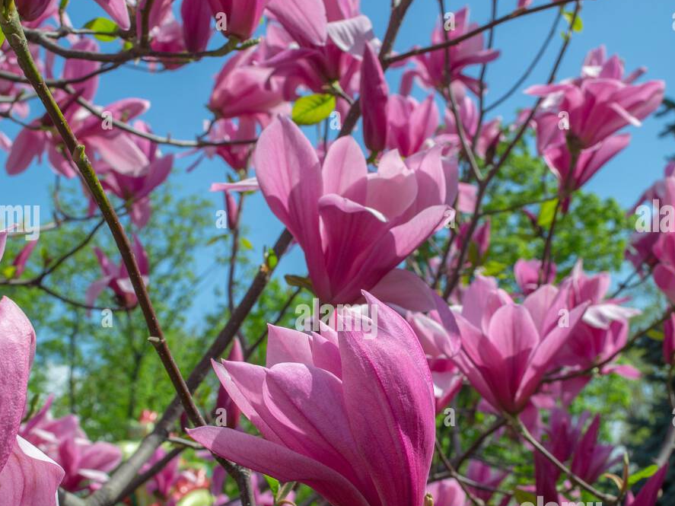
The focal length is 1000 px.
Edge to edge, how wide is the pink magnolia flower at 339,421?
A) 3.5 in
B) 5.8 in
A
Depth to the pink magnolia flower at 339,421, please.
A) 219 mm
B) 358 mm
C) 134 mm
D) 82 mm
B
